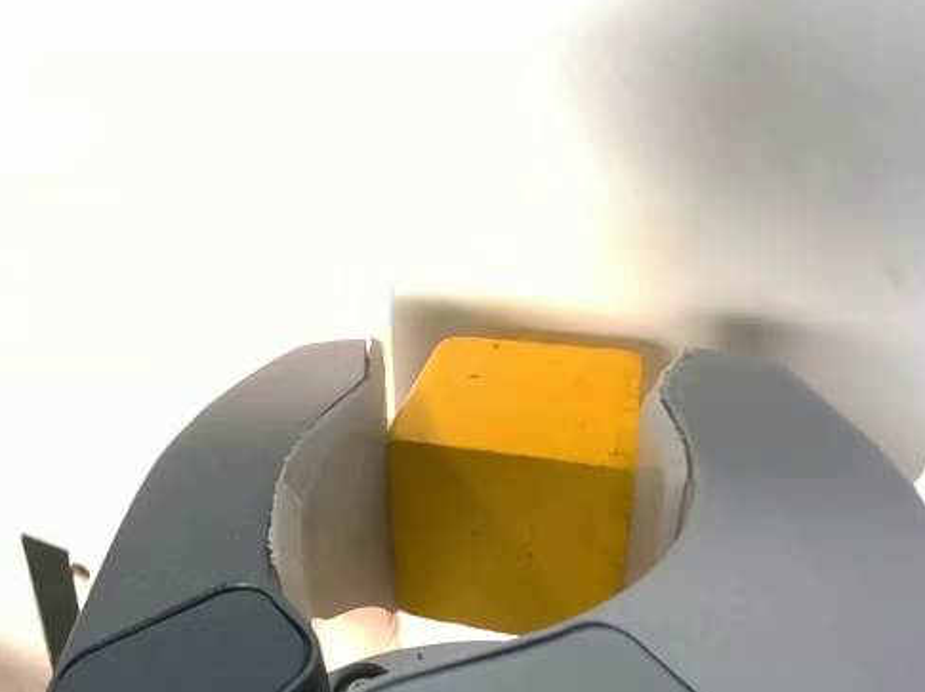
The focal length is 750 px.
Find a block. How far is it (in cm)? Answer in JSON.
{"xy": [512, 441], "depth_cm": 11.4}
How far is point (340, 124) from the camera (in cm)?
14.8
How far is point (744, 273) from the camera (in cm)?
13.9
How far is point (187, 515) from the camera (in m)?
0.08
